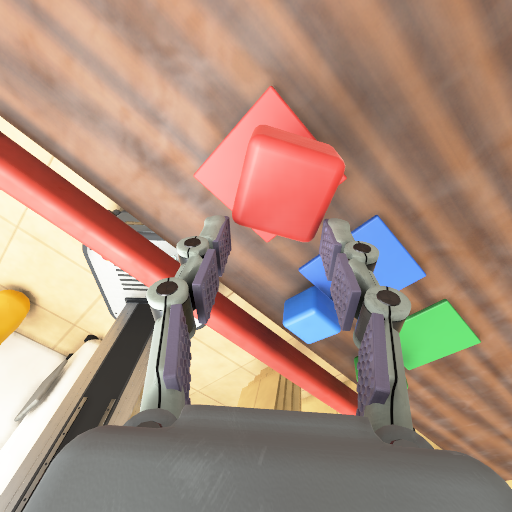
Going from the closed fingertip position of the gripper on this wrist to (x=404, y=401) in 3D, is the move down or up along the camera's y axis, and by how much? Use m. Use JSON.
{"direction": "down", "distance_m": 0.041}

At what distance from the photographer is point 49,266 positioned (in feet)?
4.217

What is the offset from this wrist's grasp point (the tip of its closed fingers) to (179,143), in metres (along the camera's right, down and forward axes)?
(-0.078, -0.096, 0.095)

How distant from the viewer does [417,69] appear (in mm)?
194

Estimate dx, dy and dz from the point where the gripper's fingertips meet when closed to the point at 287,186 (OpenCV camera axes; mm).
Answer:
(6, -32, -6)

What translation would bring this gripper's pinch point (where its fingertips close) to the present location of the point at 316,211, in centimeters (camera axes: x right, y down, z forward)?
(2.2, -2.0, 0.0)

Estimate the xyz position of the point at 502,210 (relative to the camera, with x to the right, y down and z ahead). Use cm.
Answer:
(23.3, -4.3, 25.0)

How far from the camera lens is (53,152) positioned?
24.7 centimetres

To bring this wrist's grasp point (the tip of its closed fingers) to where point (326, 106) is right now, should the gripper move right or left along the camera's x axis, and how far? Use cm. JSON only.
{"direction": "right", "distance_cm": 4.6}

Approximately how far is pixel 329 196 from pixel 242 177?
0.045 meters

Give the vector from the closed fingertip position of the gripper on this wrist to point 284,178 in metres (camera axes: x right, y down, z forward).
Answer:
(0.004, -0.035, -0.008)

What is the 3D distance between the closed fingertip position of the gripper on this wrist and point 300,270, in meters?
0.164

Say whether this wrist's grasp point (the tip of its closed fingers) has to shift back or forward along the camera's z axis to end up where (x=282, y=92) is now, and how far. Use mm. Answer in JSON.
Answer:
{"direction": "forward", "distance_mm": 68}

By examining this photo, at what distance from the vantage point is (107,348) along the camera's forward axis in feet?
2.757

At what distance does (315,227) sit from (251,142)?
5.6 cm

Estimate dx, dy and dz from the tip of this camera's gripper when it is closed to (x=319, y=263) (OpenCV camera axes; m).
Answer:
(0.060, 0.011, 0.151)

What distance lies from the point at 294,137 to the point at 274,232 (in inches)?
2.02

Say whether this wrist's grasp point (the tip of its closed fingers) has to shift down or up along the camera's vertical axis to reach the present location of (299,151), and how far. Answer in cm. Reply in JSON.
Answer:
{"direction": "up", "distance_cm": 4.6}

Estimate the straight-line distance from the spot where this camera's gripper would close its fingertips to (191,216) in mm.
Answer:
160

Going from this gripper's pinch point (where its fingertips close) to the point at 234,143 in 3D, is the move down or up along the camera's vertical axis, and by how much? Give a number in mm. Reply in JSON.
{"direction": "up", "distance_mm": 93}
